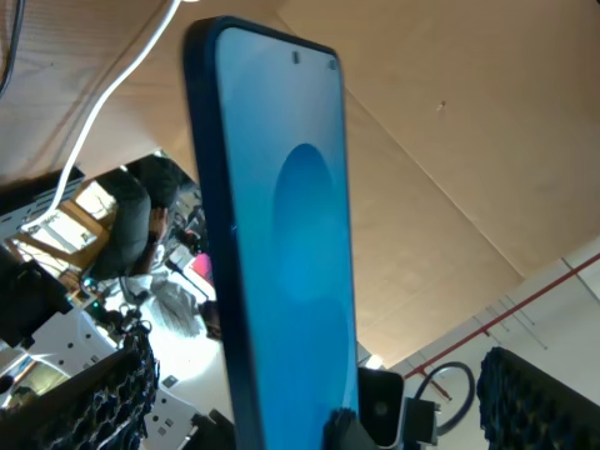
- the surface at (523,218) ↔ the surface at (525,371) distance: 86.5 centimetres
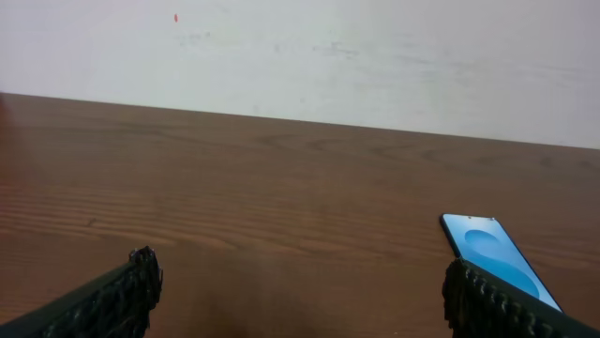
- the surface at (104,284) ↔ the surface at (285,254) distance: 24.9 centimetres
